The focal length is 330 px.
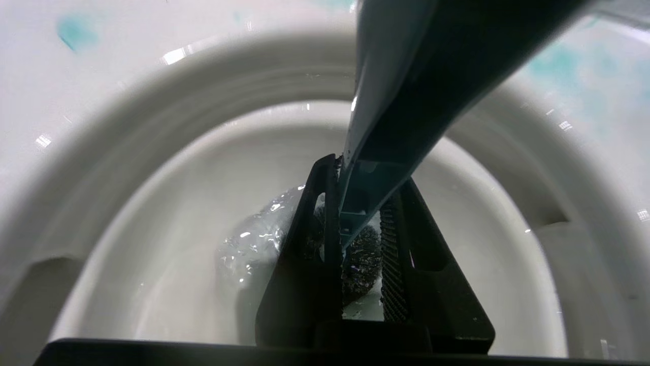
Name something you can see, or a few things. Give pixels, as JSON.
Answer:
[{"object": "toilet brush", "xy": [407, 91]}]

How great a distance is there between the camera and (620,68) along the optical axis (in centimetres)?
16.0

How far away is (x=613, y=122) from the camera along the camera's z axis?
0.156 m

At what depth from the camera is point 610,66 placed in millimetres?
160

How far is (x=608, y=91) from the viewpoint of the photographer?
0.518 ft

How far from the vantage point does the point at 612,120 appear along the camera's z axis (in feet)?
0.512
